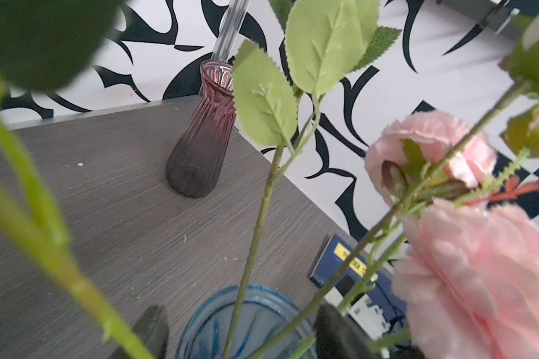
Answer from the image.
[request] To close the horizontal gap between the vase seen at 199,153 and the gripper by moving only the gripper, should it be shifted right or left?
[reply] Left
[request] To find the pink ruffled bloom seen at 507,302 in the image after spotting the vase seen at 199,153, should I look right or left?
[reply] Right
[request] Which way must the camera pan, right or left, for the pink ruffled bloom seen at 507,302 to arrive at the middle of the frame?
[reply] Right
